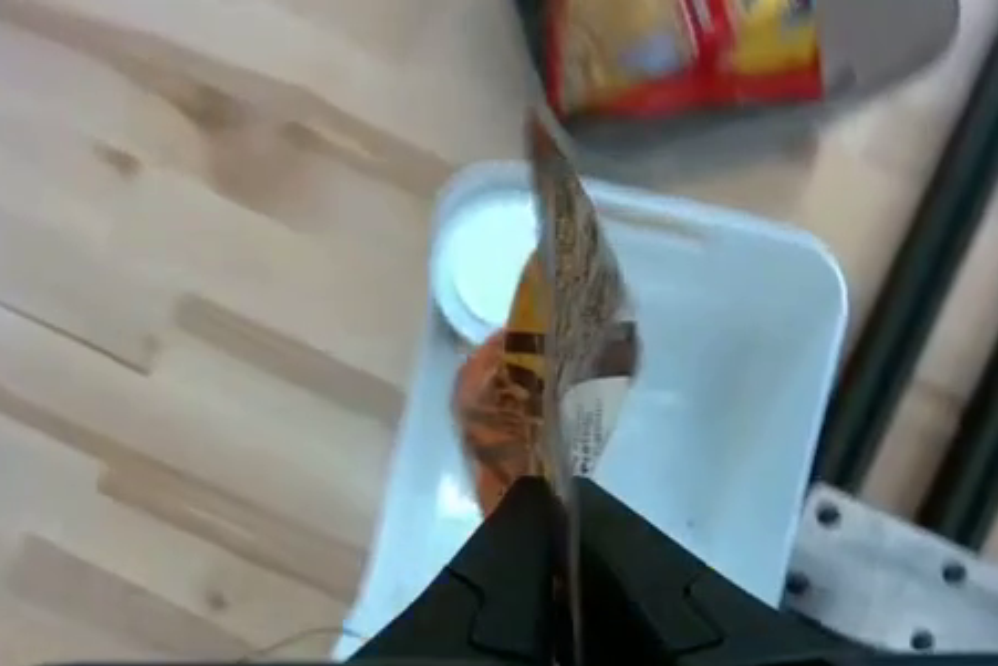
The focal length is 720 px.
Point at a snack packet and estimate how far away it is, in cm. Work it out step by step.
Position in the image: (651, 58)
Opposite edges: (545, 59), (819, 59)
Size in pixels = 819 - 545 = 274 px
Physical size ≈ 11.5 cm
Distance from the camera = focal length × physical size / size in pixels = 720 × 11.5 / 274 = 30.2 cm
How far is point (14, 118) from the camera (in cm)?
32.8
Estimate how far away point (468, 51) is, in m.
0.321
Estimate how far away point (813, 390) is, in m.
0.234
